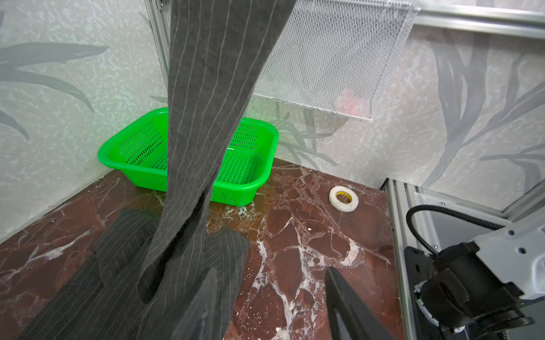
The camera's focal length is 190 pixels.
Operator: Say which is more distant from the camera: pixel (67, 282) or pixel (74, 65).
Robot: Pixel (74, 65)
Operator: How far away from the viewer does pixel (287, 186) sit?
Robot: 51.8 cm
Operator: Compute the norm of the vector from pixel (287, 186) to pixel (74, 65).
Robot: 54.5 cm
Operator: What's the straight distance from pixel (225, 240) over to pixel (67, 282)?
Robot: 24.5 cm
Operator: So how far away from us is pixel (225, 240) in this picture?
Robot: 37.0 cm
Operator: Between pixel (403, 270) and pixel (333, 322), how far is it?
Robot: 38.9 cm
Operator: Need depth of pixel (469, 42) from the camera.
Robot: 36.4 cm
